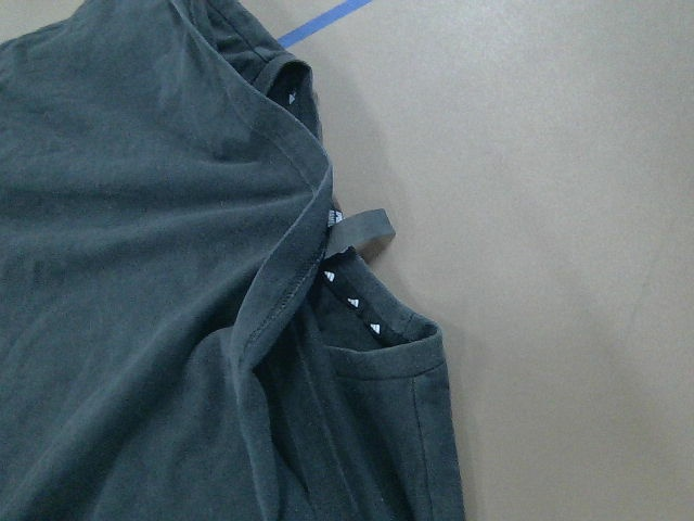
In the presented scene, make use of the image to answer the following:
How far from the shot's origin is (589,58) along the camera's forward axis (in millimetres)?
264

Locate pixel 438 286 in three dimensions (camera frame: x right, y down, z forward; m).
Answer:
(0.047, 0.014, 0.262)

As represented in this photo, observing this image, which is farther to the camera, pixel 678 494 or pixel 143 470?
pixel 143 470

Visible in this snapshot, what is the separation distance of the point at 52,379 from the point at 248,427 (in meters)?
0.166

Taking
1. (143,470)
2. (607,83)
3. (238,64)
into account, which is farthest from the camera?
(238,64)

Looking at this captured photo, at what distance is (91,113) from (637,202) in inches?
13.54

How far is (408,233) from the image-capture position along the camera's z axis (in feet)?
0.894

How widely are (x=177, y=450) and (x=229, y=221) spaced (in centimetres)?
13.1

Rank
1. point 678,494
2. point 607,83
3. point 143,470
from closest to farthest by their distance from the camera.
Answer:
point 678,494 < point 607,83 < point 143,470

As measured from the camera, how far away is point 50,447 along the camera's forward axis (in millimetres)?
298

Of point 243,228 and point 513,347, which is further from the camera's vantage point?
point 243,228

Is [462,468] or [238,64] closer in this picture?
[462,468]

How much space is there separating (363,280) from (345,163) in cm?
7.4

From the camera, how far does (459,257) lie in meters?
0.262

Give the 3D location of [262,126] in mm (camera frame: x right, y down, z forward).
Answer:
(-48, -75, 284)

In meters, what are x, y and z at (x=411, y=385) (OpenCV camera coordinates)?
(0.030, 0.060, 0.239)

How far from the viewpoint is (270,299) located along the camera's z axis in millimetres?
254

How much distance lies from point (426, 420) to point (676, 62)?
8.53 inches

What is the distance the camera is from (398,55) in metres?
0.297

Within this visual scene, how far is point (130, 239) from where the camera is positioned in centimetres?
31.7

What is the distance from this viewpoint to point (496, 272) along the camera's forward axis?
0.255 metres

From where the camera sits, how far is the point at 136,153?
1.074 ft

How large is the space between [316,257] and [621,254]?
0.491 feet
